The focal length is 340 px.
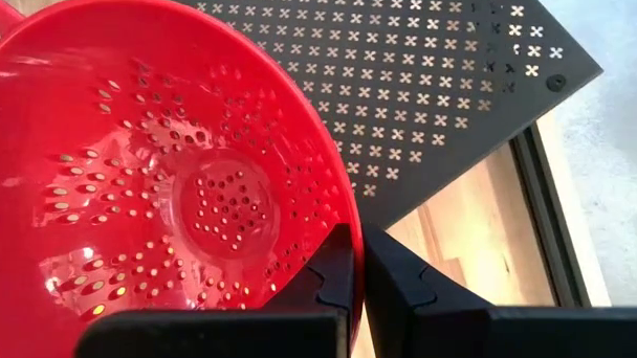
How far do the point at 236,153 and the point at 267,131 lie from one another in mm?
24

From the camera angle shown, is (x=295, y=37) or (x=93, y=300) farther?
(x=295, y=37)

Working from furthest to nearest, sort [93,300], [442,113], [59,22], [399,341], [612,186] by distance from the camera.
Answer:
[612,186] > [442,113] > [93,300] > [59,22] > [399,341]

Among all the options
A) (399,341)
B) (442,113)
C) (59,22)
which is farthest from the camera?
(442,113)

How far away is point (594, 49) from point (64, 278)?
4.769 feet

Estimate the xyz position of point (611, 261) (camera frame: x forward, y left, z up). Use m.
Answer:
(1.026, -0.912, -0.256)

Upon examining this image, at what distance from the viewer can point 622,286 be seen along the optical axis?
1016 mm

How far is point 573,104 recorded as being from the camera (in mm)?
1079

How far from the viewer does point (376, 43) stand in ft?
0.649

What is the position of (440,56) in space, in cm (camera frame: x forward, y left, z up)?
(19.1, -6.9, 7.0)

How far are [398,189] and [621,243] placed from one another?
1.244 m

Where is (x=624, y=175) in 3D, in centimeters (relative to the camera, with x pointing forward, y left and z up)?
(103.7, -96.6, 1.2)

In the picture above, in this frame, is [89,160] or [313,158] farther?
[89,160]

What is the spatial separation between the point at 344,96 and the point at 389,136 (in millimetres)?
35

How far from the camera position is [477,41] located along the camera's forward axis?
7.40 inches

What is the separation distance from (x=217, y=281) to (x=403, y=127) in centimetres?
12.5

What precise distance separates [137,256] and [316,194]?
0.297 ft

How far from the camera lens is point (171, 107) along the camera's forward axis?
13.7 cm

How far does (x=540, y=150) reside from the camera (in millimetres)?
284

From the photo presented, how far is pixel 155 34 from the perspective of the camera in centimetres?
10.8

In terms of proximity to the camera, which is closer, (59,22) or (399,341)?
(399,341)

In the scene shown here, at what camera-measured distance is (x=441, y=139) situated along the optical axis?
0.617ft

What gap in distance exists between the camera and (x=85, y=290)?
0.145 metres
